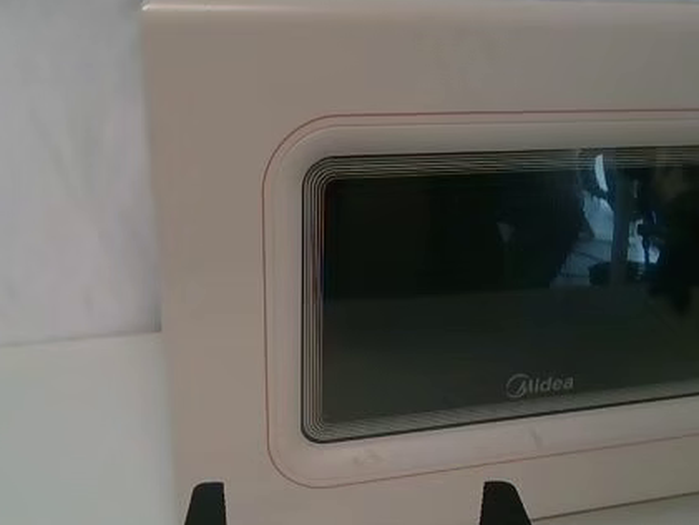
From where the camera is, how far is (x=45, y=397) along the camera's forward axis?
0.44 m

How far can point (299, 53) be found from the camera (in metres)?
0.22

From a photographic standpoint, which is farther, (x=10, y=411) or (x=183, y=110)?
(x=10, y=411)

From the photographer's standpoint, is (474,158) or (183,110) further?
(474,158)

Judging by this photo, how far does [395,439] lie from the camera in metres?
0.29

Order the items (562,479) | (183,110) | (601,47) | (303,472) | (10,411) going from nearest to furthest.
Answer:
(183,110) < (601,47) < (303,472) < (562,479) < (10,411)

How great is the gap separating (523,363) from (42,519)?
0.867 ft

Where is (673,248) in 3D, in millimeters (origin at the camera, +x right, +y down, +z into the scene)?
(142, -6, 296)

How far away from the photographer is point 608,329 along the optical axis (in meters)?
0.30

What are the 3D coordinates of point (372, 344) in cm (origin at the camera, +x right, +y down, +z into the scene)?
(0.9, 3.4, 27.2)

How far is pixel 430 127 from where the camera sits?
0.24m

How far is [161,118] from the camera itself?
0.21m

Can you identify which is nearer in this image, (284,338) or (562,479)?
(284,338)

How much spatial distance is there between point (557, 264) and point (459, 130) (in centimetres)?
7.9

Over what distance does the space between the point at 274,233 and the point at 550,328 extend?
13.4 centimetres

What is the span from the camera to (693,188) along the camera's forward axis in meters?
0.29

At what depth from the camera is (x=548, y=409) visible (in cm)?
31.1

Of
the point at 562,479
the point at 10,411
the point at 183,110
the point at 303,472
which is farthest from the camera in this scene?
the point at 10,411

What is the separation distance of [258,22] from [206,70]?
0.074 ft

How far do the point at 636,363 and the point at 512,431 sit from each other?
69 millimetres

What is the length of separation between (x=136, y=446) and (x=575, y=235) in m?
0.29

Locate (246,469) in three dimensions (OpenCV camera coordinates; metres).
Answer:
(-0.043, 0.087, 0.273)

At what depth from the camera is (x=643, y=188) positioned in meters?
0.28
